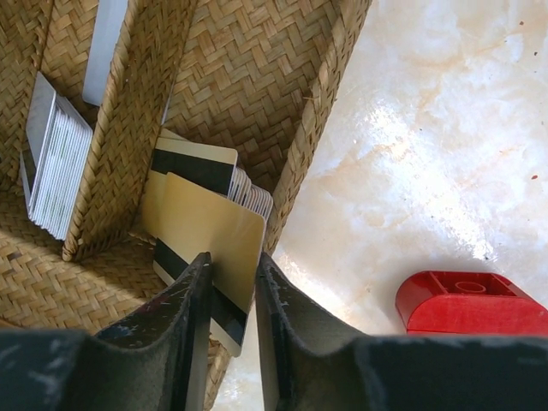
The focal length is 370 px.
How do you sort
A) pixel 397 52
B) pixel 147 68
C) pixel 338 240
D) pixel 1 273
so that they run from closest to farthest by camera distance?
pixel 147 68 < pixel 397 52 < pixel 338 240 < pixel 1 273

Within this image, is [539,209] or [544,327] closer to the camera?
[544,327]

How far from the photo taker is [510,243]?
0.202 metres

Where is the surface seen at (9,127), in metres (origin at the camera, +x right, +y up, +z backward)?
(-0.158, 0.047, -0.208)

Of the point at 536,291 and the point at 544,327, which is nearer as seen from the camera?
the point at 544,327

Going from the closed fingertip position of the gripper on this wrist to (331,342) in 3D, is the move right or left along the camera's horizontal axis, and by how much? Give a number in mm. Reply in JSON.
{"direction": "right", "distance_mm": 26}

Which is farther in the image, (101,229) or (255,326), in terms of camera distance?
(255,326)

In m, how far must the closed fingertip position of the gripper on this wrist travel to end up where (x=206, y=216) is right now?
0.021

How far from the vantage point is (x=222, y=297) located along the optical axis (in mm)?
137

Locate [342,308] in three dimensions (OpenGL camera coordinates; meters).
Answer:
(0.040, -0.061, -0.222)

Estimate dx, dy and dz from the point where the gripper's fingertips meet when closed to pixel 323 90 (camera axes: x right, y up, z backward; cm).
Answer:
(3.5, 6.7, -0.2)

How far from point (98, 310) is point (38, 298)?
0.049 m

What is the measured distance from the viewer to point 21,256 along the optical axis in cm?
24.2

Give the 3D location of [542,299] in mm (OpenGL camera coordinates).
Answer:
(141, -50, -205)

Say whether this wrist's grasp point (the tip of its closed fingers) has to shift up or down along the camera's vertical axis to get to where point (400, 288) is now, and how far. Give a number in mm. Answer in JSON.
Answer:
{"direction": "down", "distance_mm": 25}

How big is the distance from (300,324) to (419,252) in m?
0.151

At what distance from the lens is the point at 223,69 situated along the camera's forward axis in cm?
20.5

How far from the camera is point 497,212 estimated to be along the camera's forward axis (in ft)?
0.659

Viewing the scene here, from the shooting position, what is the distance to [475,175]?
199 millimetres

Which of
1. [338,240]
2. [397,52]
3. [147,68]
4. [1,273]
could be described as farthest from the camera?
[1,273]

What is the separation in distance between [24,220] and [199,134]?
4.29 inches

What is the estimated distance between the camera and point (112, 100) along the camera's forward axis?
0.501 feet

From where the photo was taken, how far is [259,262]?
5.02 inches

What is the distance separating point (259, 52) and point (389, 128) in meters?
0.081

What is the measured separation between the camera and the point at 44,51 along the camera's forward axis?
0.211m

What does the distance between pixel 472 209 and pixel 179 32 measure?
18.1 cm

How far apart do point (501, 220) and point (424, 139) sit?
0.058 meters
